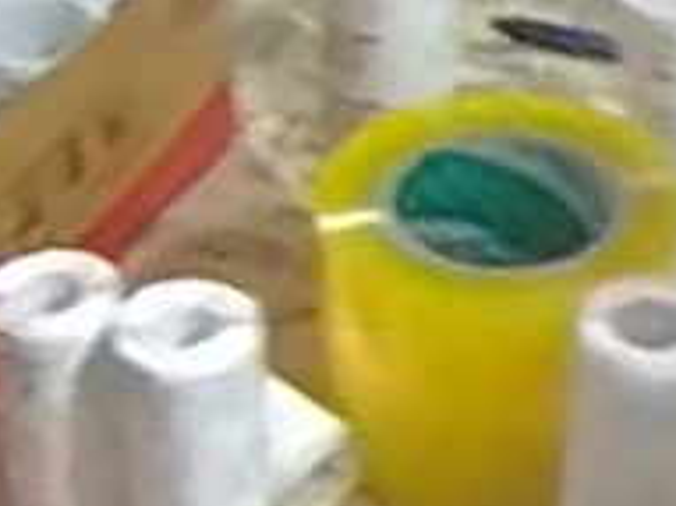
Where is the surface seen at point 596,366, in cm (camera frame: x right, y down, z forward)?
(7.9, 3.5, 72.2)

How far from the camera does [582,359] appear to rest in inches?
28.46

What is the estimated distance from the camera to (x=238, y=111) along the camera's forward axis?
3.095 feet

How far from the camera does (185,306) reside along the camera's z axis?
71.9cm

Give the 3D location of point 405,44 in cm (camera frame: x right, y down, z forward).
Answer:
(2.7, -8.3, 94.7)

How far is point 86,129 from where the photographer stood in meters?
0.847

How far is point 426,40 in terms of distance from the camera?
948mm

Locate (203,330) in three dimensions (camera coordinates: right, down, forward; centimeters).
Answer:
(-4.0, 2.3, 71.6)

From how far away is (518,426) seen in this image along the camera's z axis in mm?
770

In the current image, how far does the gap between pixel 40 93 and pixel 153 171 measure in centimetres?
9.9

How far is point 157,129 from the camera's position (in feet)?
2.902

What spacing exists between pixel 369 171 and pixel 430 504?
0.373 ft

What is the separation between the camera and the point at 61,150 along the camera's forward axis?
843 millimetres

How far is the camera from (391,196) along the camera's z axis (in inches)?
31.35
